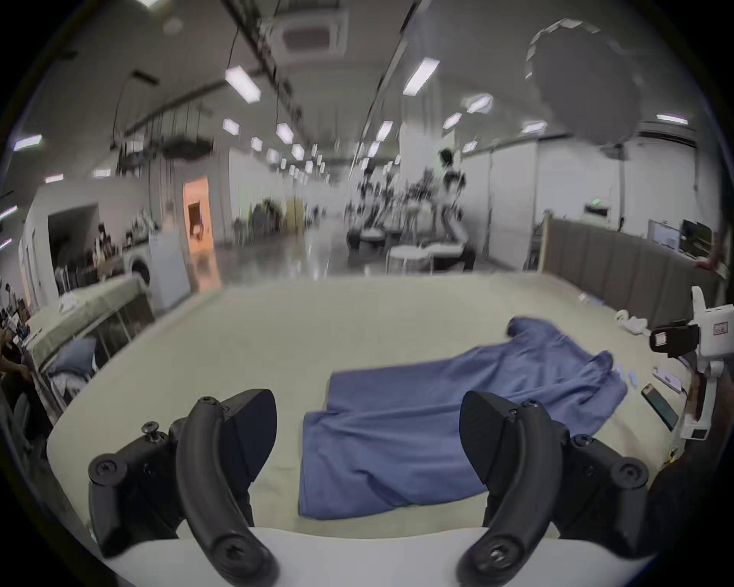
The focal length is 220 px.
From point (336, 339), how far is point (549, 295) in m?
0.934

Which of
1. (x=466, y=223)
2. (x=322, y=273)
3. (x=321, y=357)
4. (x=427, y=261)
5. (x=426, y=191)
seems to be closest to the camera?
(x=321, y=357)

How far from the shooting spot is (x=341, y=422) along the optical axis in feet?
0.997

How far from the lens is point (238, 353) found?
47.3 cm

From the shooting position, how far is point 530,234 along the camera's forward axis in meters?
2.235

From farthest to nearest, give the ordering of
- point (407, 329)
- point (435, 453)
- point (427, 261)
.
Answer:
point (427, 261) > point (407, 329) > point (435, 453)

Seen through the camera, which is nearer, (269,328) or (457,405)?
(457,405)

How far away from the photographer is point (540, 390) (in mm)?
307

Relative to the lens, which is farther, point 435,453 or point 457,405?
point 457,405

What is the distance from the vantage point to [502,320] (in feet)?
1.927

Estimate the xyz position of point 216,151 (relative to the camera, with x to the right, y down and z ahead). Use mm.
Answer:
(-4841, -4608, 4841)

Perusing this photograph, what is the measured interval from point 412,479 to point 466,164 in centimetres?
464.7

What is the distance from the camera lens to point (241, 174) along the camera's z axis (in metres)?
5.807

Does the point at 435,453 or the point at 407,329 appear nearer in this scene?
the point at 435,453

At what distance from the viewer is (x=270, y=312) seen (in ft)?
2.270

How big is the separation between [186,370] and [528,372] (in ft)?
2.585

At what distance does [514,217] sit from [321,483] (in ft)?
11.215

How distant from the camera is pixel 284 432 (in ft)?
0.927

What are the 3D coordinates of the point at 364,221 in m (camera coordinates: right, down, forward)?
(-0.055, -1.356, 3.879)

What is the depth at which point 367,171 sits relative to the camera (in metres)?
3.580

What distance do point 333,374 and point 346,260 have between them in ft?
10.399

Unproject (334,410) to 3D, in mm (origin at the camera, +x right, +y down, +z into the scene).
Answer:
(-54, 192, 324)

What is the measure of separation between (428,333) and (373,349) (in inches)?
6.30
